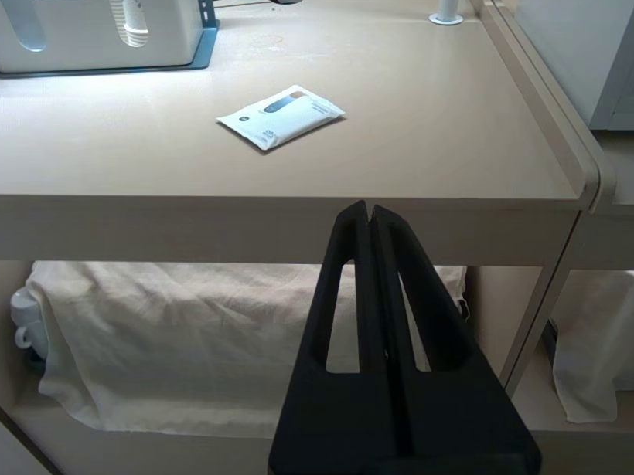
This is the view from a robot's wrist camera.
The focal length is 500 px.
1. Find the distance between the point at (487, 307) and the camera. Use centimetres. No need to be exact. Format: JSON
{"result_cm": 77}
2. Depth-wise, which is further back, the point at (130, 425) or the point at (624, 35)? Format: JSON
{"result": "point at (130, 425)"}
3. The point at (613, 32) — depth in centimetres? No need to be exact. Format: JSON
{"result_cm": 50}
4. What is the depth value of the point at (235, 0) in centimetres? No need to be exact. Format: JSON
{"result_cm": 96}
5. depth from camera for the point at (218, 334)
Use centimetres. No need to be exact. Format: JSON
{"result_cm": 83}
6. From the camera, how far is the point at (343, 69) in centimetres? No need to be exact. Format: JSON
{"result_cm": 72}
